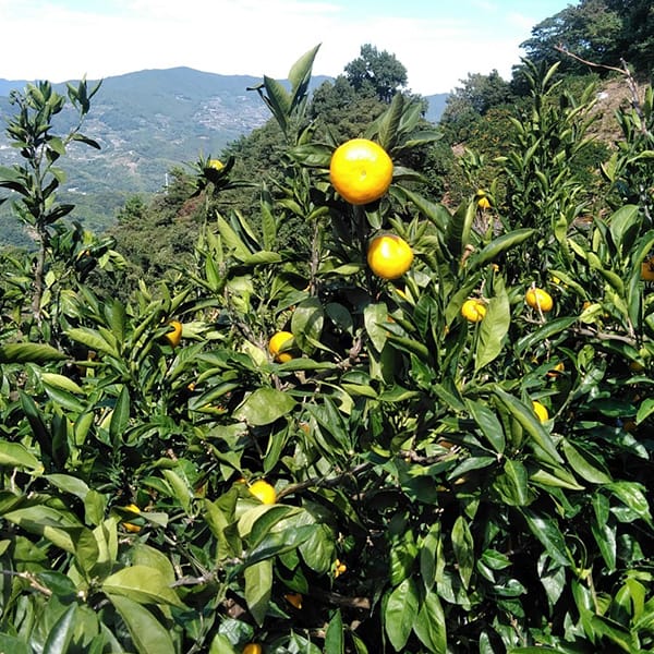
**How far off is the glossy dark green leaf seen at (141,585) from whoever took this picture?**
86.6 cm, roughly.

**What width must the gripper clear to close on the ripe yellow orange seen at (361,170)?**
About 7.4 cm across.

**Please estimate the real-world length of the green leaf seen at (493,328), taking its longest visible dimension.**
close to 9.6 cm

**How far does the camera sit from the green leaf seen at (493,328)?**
98.5 cm from the camera.

